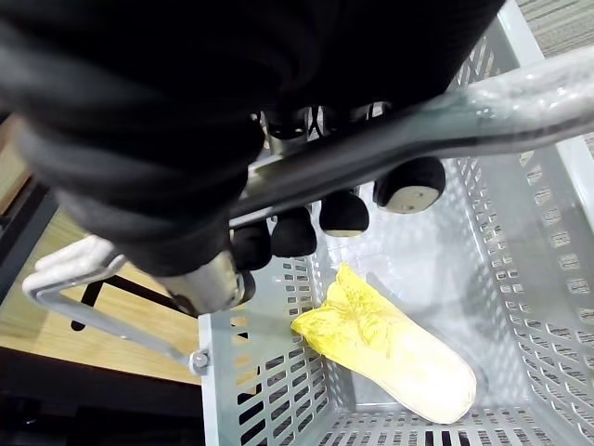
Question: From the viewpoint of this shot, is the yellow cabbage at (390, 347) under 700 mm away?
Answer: yes

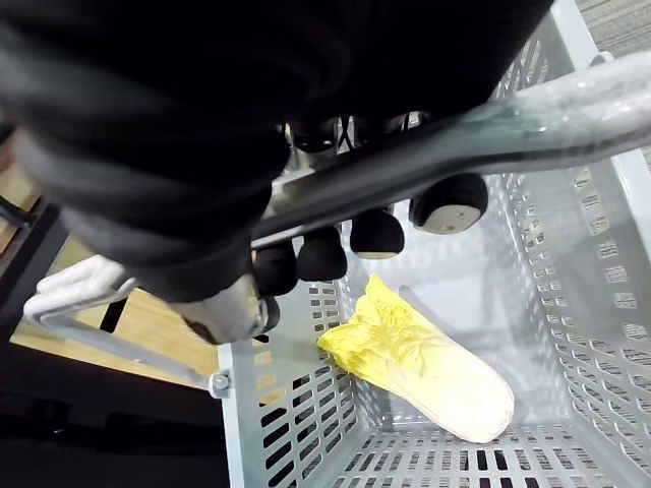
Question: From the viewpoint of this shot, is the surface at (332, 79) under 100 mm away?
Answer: yes

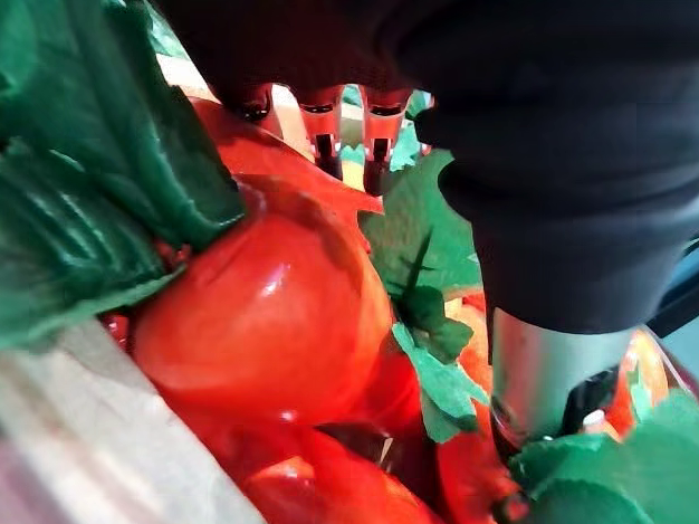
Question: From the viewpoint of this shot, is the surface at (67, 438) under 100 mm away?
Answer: yes

